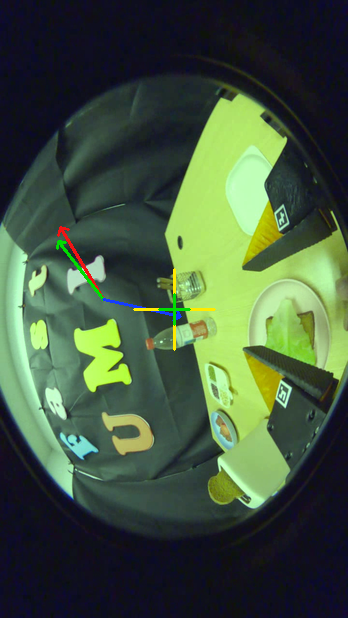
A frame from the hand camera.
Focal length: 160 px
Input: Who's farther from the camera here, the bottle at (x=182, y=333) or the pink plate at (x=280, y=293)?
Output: the bottle
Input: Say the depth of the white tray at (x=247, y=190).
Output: approximately 7.4 inches
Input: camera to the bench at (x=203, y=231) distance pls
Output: approximately 15.5 inches
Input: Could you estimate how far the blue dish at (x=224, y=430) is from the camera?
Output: approximately 17.6 inches
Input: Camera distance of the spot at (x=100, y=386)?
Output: approximately 25.9 inches
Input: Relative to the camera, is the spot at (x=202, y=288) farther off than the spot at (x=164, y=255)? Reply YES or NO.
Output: NO
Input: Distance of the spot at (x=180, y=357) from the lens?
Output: approximately 31.3 inches
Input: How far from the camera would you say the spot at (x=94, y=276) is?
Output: approximately 29.6 inches
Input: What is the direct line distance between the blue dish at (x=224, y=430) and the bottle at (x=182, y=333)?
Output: approximately 18.9 inches
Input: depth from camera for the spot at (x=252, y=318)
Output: approximately 9.7 inches
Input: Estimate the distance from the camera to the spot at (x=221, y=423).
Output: approximately 18.5 inches
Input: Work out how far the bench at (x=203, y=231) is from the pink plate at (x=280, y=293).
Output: approximately 11.7 inches
